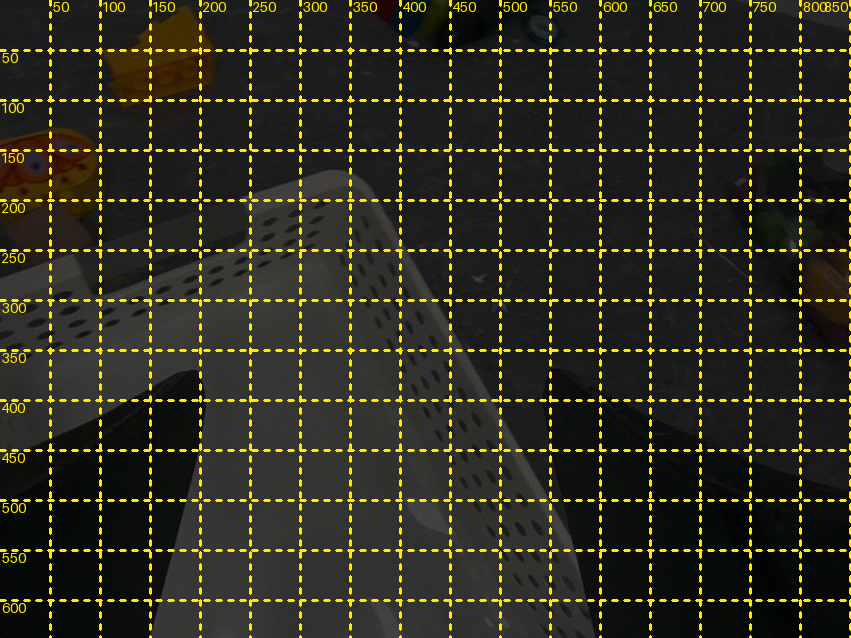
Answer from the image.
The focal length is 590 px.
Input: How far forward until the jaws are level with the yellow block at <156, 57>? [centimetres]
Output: 27.1
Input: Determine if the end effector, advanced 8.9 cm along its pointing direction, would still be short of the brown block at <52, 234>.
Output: yes
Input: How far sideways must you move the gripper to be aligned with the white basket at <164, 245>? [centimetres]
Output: 9.7 left
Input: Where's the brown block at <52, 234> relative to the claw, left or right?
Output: left
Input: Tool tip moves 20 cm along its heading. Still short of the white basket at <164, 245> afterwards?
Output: no
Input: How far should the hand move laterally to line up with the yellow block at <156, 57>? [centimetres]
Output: 13.5 left
